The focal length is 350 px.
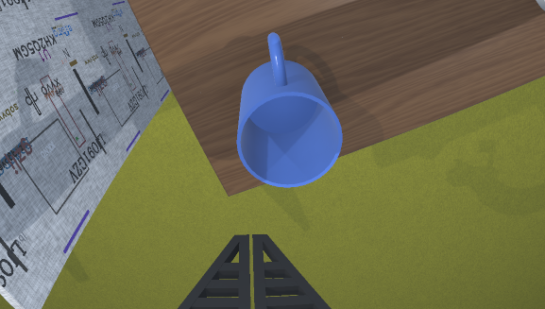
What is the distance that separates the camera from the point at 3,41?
0.435m

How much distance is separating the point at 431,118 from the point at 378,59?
101 millimetres

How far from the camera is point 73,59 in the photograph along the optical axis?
0.632 meters

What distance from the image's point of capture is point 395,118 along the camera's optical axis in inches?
15.12

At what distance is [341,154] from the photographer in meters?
0.403

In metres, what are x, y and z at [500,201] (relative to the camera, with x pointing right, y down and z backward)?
(1.139, 0.242, -1.510)

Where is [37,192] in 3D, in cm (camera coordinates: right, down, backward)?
(-34.6, 5.8, -44.0)

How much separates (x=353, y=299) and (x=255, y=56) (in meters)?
1.723

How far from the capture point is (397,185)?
1.419 meters

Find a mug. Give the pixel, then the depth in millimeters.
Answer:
[286, 124], 377 millimeters

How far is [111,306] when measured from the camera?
174.2 centimetres

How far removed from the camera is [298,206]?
144.1 centimetres

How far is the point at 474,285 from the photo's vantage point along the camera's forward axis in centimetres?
181.6
